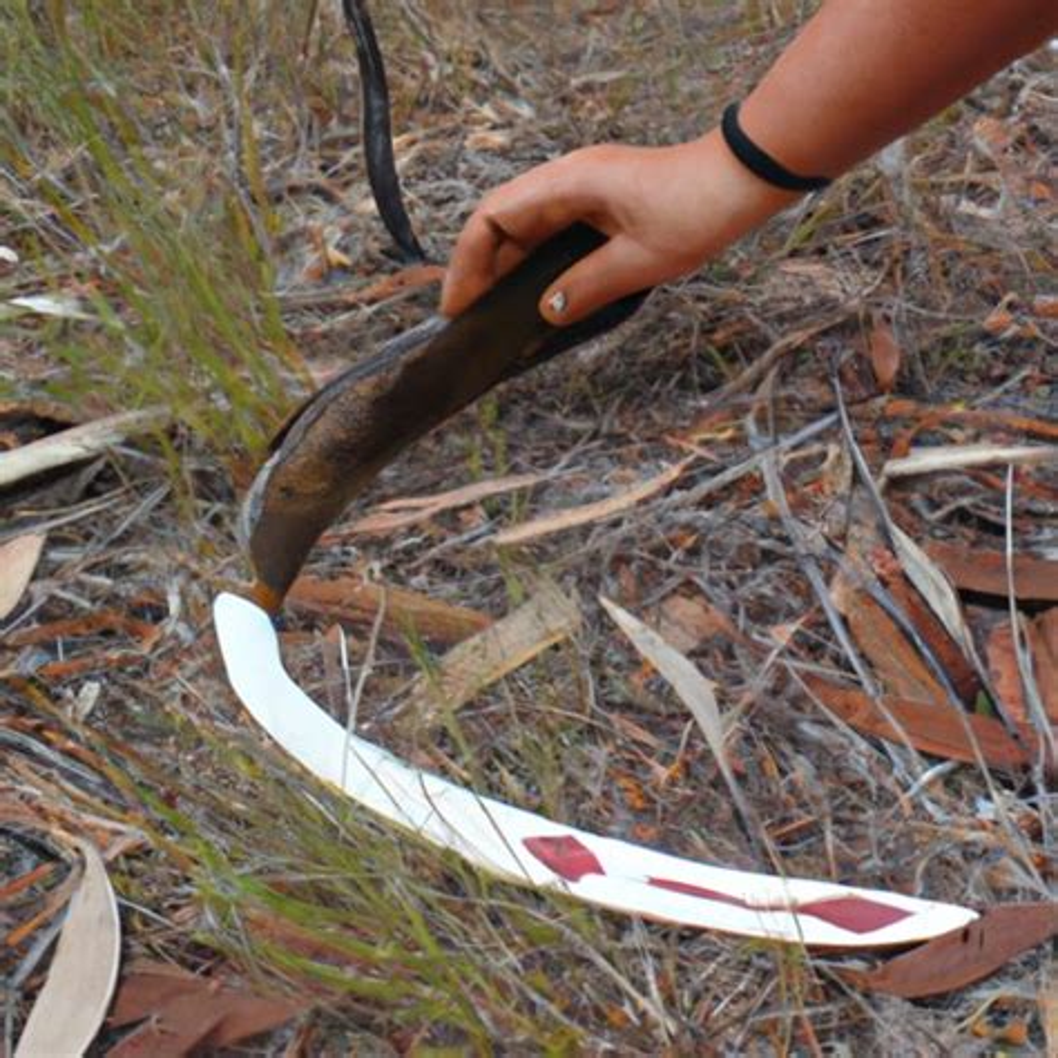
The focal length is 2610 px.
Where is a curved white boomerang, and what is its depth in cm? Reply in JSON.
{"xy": [556, 842], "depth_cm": 126.2}
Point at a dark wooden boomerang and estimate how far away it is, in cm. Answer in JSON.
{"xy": [402, 405], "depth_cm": 138.2}
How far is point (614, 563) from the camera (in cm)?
144.0
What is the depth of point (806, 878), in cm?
124.6
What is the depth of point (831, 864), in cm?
125.2
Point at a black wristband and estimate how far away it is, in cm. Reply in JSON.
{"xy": [764, 159], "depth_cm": 121.3}
